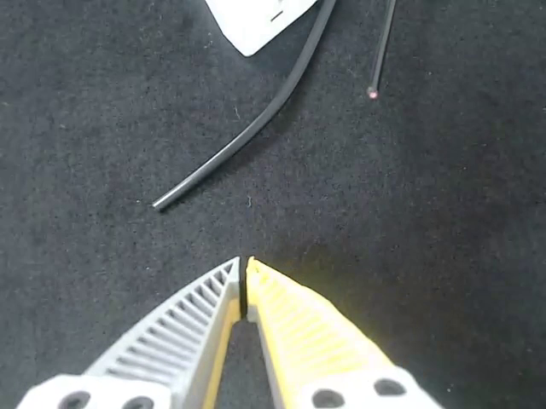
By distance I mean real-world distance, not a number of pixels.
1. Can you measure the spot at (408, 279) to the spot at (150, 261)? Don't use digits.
four inches
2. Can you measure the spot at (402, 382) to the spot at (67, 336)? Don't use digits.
five inches
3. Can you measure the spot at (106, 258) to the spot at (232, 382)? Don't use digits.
three inches
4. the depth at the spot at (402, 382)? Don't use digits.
three inches
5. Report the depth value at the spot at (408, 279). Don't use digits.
six inches
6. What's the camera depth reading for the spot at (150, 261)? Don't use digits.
six inches
